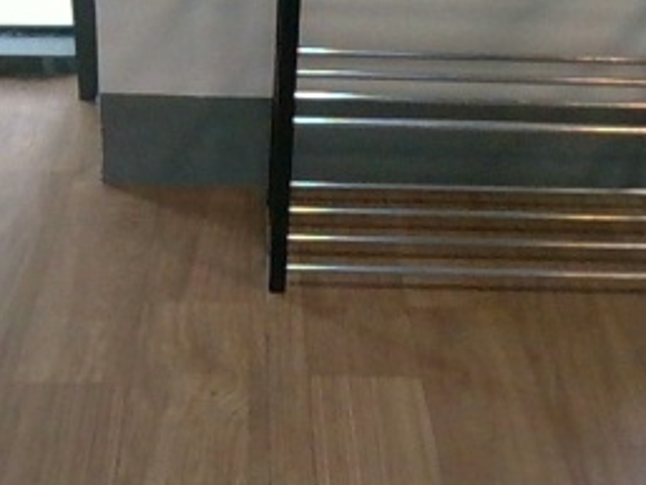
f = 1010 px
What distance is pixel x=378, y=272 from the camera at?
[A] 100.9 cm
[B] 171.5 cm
[A] 100.9 cm
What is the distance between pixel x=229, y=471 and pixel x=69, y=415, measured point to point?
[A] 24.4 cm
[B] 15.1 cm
[B] 15.1 cm
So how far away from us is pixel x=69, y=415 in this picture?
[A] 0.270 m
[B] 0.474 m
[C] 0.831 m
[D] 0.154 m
[C] 0.831 m
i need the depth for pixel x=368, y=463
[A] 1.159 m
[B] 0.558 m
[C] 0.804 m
[C] 0.804 m
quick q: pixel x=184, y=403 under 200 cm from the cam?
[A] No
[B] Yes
[B] Yes
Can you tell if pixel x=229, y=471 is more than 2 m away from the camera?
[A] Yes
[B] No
[B] No
